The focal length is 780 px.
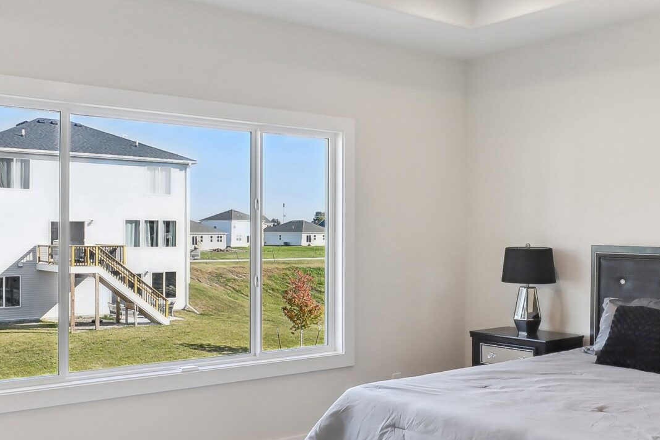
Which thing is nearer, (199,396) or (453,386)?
(453,386)

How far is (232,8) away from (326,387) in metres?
2.29

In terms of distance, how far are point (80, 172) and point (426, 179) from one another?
236cm

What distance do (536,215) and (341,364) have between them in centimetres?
161

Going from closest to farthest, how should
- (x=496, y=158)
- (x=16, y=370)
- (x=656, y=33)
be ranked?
(x=16, y=370)
(x=656, y=33)
(x=496, y=158)

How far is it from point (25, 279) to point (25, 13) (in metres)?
1.26

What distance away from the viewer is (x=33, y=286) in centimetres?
384

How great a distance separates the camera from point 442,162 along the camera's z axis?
5.46 metres

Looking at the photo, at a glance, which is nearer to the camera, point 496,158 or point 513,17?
point 513,17

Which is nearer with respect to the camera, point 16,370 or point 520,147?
point 16,370

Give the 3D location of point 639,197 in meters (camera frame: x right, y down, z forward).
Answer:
(1.80, -0.13, 4.55)

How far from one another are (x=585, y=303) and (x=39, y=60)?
11.2 ft

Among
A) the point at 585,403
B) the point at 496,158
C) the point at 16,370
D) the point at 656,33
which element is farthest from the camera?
the point at 496,158

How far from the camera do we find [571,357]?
4089mm

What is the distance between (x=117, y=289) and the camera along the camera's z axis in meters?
4.13

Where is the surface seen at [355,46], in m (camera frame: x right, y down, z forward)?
(0.16, -1.09, 4.93)

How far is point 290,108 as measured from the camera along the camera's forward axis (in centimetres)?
462

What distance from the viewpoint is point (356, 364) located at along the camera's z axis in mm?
4928

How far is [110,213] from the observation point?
4.11 m

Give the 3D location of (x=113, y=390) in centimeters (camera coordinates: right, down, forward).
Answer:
(-108, 86, 391)

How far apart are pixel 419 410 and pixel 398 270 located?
7.58 feet

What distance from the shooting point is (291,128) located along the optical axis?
467 cm

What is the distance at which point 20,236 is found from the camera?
381 centimetres
